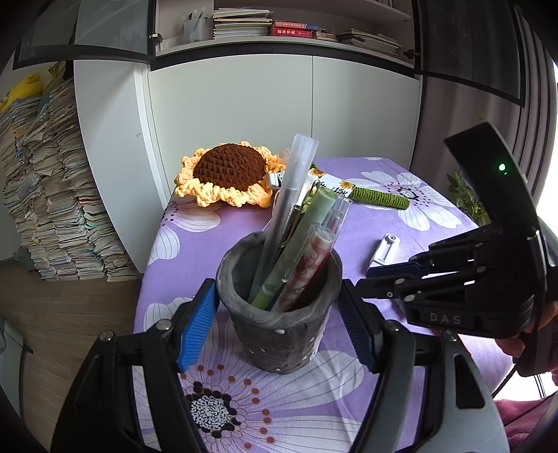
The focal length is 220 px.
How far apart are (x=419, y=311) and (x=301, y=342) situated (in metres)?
0.069

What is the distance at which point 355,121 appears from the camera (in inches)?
27.23

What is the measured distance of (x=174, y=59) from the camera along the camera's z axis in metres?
0.436

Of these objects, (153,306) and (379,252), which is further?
(379,252)

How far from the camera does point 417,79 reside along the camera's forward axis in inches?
24.23

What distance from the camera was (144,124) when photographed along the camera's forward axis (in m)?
0.486

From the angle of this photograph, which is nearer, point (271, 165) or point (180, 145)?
point (271, 165)

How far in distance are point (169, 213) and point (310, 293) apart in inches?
12.16

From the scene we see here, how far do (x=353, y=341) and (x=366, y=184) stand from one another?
38.8 centimetres

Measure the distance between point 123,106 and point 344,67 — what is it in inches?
27.94

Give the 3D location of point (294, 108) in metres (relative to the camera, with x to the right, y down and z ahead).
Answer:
(0.046, -0.389, 0.621)

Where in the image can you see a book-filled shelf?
(279, 27)

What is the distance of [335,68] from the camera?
0.554 m

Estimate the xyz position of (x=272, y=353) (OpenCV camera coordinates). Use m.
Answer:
(-0.005, 0.076, 0.113)

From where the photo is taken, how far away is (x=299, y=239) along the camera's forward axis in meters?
0.107

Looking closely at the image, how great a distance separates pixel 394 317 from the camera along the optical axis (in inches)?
7.14

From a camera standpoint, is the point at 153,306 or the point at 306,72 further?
the point at 306,72

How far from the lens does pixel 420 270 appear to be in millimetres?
143
